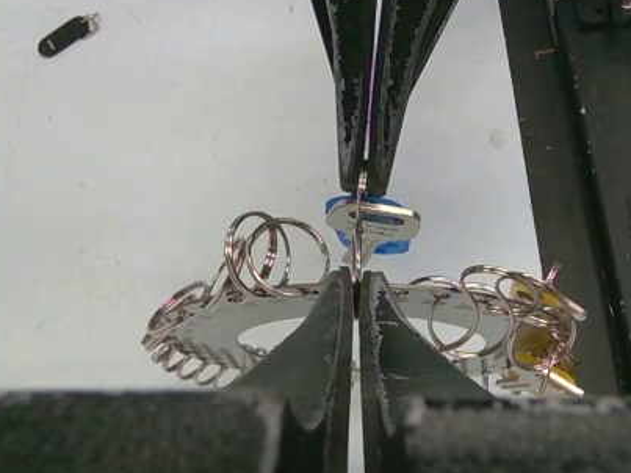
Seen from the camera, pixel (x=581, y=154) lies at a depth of 395 mm.
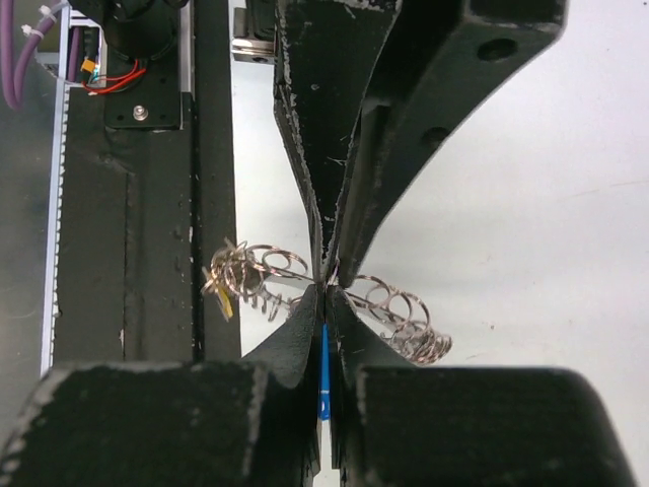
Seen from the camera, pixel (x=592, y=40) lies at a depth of 485 mm.
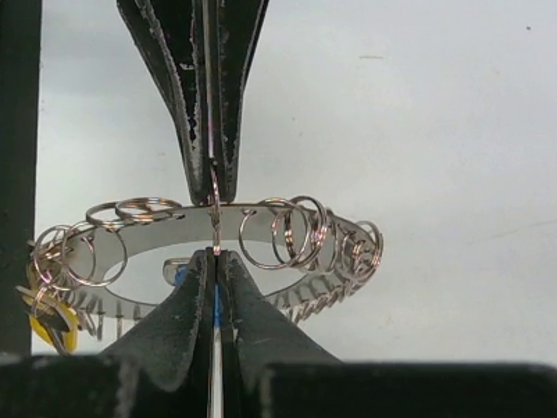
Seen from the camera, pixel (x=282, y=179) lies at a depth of 450 mm.
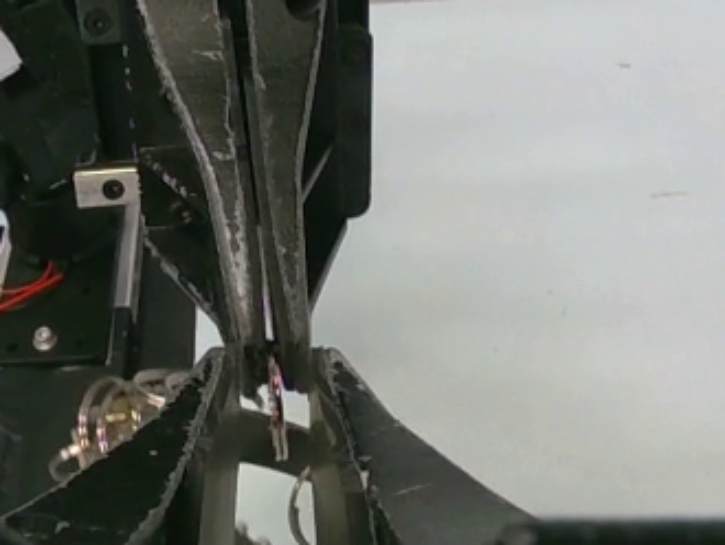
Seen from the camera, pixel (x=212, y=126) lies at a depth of 173 mm.
